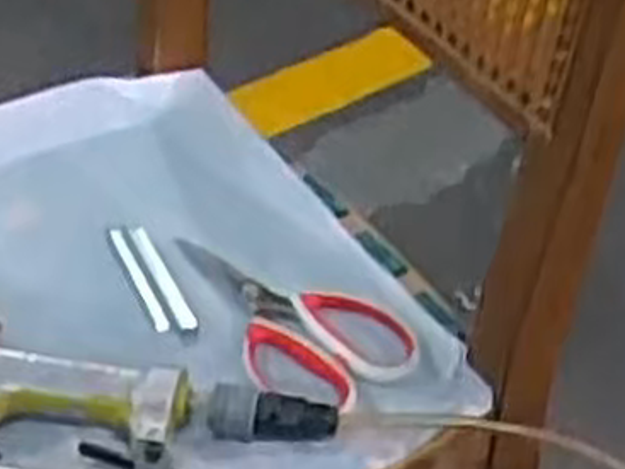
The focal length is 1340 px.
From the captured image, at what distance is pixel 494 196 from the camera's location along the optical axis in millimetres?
1435

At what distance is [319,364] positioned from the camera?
2.655 feet

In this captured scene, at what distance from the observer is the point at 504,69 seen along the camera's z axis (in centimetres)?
70.1

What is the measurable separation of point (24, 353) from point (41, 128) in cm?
24.4

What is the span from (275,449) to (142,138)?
0.293 m

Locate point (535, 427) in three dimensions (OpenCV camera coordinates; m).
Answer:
(0.129, 0.112, 0.771)

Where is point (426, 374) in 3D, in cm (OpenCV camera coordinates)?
(6.9, 8.4, 80.4)

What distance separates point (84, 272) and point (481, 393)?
264 mm

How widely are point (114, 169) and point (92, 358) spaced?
18.3 centimetres

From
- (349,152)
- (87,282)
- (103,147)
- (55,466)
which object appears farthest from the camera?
(349,152)

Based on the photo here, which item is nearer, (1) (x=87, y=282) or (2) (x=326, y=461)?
(2) (x=326, y=461)

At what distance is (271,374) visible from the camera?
2.597 feet

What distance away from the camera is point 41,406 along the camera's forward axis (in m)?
0.762

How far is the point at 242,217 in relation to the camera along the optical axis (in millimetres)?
894

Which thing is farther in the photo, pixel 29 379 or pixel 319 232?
pixel 319 232

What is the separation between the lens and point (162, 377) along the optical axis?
0.760 metres

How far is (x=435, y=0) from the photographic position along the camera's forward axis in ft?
2.462

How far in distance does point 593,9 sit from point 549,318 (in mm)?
179

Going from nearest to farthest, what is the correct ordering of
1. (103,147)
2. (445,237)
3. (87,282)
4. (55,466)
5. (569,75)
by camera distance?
(569,75) → (55,466) → (87,282) → (103,147) → (445,237)

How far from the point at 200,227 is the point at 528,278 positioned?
0.817 feet

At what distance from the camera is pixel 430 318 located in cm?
83.1

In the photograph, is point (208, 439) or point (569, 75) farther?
point (208, 439)

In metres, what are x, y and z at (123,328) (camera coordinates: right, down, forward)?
(-0.115, 0.057, 0.824)
